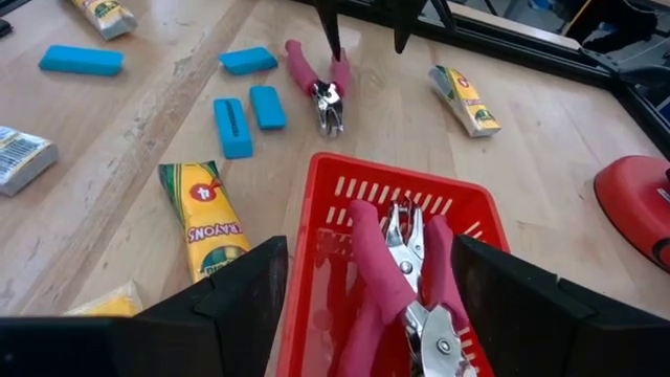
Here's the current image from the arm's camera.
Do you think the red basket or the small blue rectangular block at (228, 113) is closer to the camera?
red basket

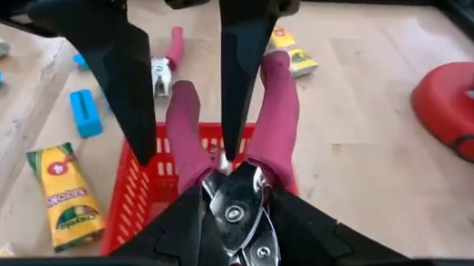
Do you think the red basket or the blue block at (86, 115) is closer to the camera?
red basket

